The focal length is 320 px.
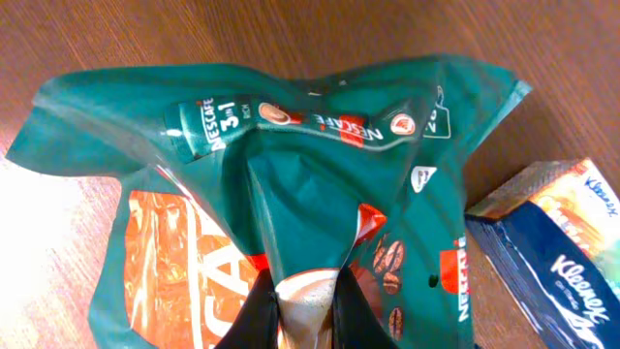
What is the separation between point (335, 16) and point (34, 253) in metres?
0.299

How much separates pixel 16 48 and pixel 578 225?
16.57 inches

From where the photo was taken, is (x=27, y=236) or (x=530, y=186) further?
(x=27, y=236)

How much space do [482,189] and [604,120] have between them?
0.381 feet

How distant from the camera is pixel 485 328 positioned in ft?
0.804

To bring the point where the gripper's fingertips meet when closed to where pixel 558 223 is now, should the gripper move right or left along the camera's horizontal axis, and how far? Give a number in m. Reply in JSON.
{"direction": "right", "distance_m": 0.156}

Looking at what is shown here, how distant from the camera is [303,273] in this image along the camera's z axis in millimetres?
78

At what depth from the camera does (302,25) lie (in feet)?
0.823

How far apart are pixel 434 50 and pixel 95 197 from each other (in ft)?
0.957

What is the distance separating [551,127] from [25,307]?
0.436 meters

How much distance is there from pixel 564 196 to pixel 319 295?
19.9 centimetres

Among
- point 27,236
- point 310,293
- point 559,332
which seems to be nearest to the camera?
point 310,293

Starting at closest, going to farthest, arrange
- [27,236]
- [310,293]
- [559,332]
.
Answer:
[310,293] < [559,332] < [27,236]

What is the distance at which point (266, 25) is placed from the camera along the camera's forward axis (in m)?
0.250

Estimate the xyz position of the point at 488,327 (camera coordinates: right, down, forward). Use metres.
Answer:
(0.141, 0.120, 0.245)

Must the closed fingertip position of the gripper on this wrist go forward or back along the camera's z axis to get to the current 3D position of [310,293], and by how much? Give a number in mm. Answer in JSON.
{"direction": "back", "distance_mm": 20}

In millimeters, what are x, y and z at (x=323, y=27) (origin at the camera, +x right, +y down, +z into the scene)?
(10, -118, 251)

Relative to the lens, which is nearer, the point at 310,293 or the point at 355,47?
the point at 310,293

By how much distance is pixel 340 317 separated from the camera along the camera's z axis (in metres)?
0.064

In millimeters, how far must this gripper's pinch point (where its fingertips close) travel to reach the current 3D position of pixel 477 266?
205

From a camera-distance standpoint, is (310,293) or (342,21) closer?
(310,293)

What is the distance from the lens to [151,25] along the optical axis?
0.248 m

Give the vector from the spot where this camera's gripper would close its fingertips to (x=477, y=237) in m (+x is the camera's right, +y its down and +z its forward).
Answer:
(0.128, 0.013, 0.143)

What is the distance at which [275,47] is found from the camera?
9.82 inches

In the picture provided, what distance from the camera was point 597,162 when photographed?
0.827 ft

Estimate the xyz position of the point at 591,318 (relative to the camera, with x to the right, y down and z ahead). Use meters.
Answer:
(0.172, 0.088, 0.191)

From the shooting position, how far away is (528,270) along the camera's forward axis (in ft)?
0.649
